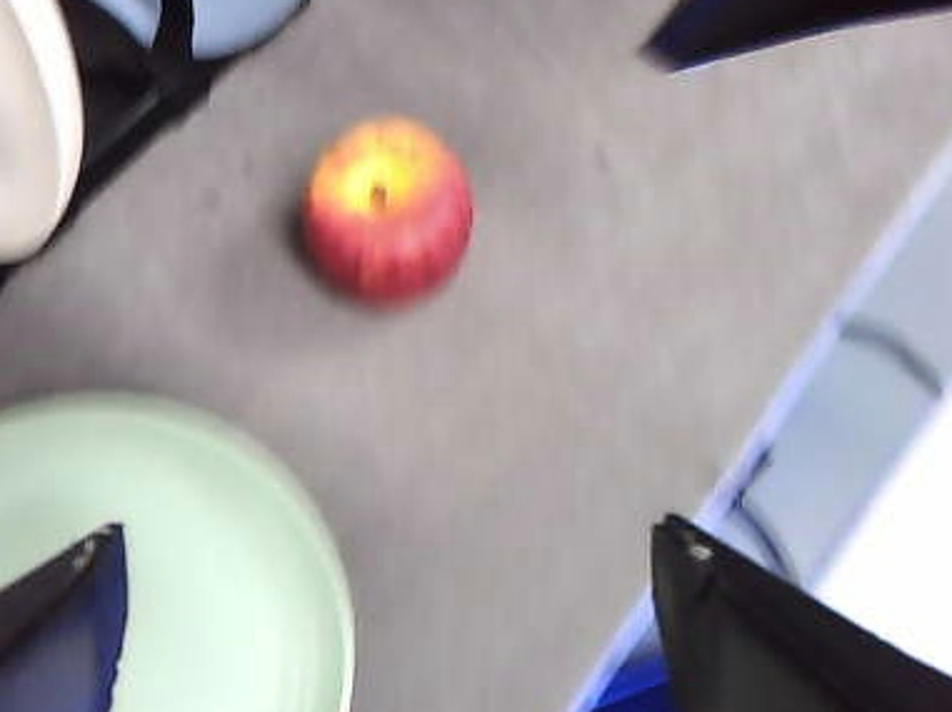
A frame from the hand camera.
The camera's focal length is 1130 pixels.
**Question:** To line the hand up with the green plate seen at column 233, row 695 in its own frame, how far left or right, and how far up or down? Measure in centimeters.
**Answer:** 5.9 cm left / 20.3 cm down.

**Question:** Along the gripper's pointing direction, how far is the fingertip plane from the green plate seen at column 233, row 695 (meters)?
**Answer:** 0.232 m.

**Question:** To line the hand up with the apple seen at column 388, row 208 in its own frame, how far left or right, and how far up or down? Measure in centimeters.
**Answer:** 0.2 cm left / 4.0 cm down.

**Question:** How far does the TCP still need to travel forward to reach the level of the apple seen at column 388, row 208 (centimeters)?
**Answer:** 32.2 cm.

